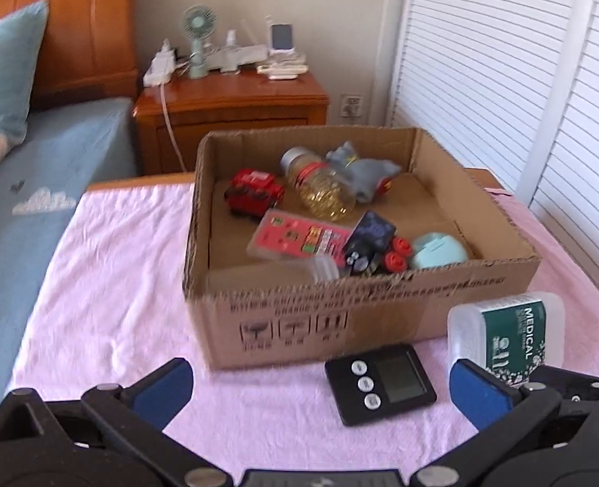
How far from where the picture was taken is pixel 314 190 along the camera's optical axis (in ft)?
1.221

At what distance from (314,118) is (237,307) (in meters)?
0.824

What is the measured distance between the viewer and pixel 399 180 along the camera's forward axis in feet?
1.519

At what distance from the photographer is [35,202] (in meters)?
0.583

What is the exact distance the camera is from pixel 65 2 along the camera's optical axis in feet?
2.615

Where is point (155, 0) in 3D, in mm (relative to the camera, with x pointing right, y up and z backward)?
(-449, 751, -994)

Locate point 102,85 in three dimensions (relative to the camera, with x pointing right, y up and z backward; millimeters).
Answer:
(-550, 443, -941)

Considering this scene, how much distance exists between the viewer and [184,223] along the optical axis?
1.312 ft

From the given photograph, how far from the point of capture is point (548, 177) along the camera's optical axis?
61.8 centimetres

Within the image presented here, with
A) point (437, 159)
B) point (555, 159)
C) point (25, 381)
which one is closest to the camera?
point (25, 381)

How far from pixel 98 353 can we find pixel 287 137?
0.292 metres

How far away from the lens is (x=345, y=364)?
26.6 cm

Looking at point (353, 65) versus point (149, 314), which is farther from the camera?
point (353, 65)

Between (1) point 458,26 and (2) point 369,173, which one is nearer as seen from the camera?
(2) point 369,173

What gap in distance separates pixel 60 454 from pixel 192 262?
189 millimetres

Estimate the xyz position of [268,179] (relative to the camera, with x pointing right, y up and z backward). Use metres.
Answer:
(-0.031, 0.064, -0.392)

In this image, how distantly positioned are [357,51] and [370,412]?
129.3 cm

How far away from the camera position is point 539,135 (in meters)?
0.624

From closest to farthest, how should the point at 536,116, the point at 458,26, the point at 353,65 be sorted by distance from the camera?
1. the point at 536,116
2. the point at 458,26
3. the point at 353,65

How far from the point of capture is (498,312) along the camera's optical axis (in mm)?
236

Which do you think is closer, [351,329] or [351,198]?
[351,329]

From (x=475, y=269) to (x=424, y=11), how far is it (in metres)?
1.099

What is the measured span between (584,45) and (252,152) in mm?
573
